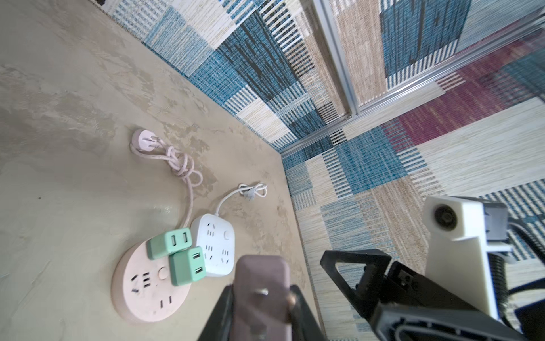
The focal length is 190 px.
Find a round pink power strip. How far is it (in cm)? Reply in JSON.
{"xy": [146, 299], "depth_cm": 24.1}
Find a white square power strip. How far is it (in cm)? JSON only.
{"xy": [213, 232], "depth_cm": 36.8}
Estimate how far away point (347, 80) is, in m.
0.640
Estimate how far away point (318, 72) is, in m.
0.637
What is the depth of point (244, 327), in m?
0.081
